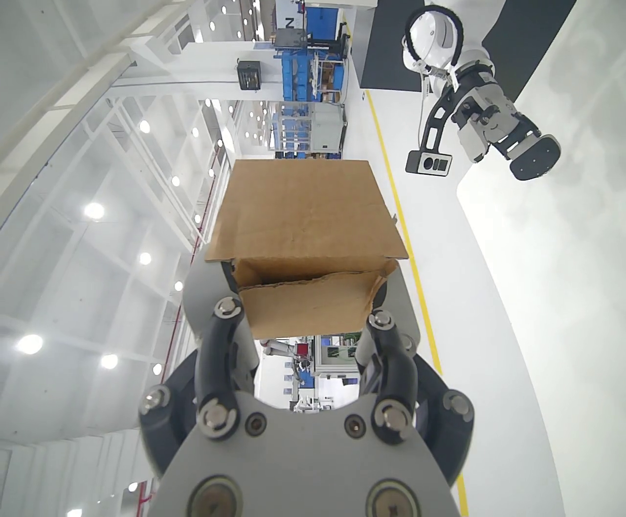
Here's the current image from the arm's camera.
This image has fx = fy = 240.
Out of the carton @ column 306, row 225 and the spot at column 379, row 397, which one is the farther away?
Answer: the carton @ column 306, row 225
